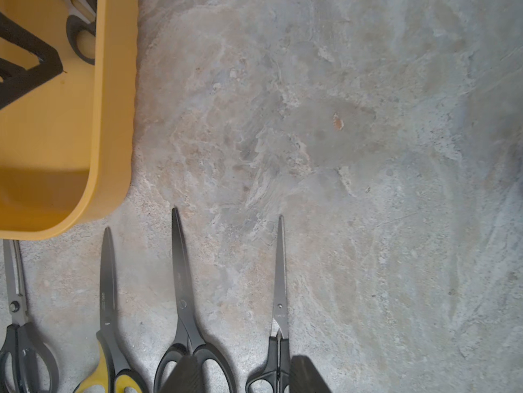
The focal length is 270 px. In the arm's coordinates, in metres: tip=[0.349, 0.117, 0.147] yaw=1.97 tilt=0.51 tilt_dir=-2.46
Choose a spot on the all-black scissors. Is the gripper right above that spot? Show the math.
All-black scissors: at (188, 344)
Where the gripper would land: (269, 281)
Offset right in the image ~ -0.069 m
Offset up in the image ~ -0.052 m
Image right, in the arm's axes = (cos(yaw), sin(yaw)) = (cos(1.97), sin(1.97)) = (-0.389, 0.921)
Image up, in the arm's axes = (-sin(yaw), cos(yaw)) = (-0.921, -0.389)
Move = offset right * image right + offset up * image up = -0.069 * (-0.389, 0.921) + (-0.052) * (-0.921, -0.389) = (0.075, -0.043) m
Goal = tip + move = (0.349, 0.117) + (0.075, -0.043) = (0.424, 0.074) m
Distance to move = sqrt(0.075**2 + (-0.043)**2) = 0.086 m
Lined up (within 0.02 m)? 0.086 >= 0.02, so no
